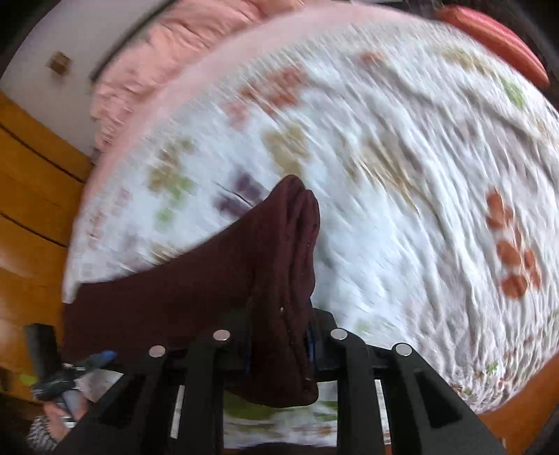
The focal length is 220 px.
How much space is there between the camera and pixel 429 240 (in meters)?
0.12

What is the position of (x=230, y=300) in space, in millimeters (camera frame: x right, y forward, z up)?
(-40, 167, -51)

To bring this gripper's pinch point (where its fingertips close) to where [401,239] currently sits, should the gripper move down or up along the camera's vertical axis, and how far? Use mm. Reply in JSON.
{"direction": "up", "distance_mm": 36}

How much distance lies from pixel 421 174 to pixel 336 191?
0.07 m

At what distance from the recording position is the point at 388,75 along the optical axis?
178 millimetres

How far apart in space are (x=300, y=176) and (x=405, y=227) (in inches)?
4.02

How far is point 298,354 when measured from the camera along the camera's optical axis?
85mm

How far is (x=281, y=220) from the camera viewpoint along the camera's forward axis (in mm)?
154

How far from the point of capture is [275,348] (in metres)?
0.09

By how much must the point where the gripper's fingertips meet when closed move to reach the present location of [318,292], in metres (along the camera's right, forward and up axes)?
(0.026, 0.014, -0.001)

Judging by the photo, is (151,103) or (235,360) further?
(151,103)

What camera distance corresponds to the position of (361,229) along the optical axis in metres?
0.15

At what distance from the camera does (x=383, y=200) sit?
0.482 ft

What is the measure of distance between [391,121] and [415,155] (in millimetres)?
47

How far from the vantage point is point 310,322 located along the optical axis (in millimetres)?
88

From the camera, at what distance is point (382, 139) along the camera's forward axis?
16.3 cm

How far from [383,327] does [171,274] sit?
21.3 centimetres

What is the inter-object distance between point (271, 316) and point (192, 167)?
26.8 centimetres

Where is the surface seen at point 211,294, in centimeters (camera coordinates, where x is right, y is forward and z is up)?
(-6.0, 18.1, -5.0)

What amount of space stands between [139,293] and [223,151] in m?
0.22

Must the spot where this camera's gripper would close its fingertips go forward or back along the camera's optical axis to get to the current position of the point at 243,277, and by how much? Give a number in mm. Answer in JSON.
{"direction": "forward", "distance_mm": 39}

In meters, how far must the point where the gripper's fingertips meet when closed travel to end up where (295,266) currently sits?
0.02

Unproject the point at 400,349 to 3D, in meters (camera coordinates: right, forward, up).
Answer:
(0.045, 0.063, -0.041)

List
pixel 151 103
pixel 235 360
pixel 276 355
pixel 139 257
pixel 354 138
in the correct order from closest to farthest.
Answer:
pixel 235 360, pixel 276 355, pixel 354 138, pixel 139 257, pixel 151 103

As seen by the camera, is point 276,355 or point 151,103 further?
point 151,103

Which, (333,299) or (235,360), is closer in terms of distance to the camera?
(235,360)

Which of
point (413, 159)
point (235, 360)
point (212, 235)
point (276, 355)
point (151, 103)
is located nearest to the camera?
point (235, 360)
